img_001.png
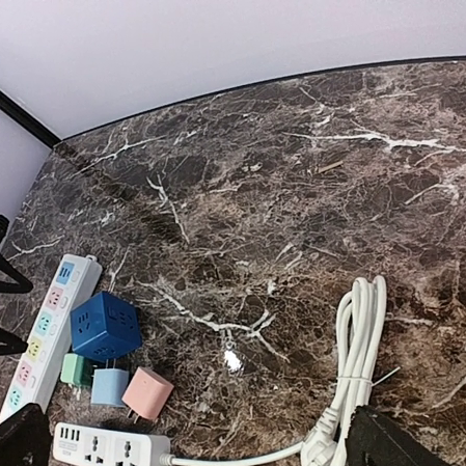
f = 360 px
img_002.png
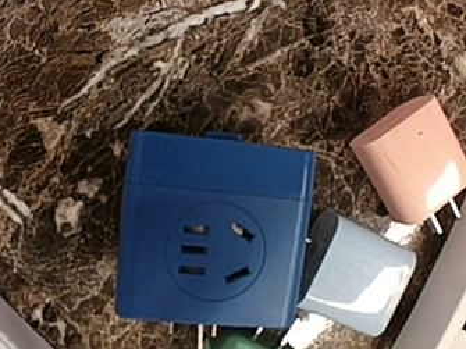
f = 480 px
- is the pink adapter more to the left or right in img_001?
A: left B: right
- A
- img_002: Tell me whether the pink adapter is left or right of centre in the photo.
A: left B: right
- B
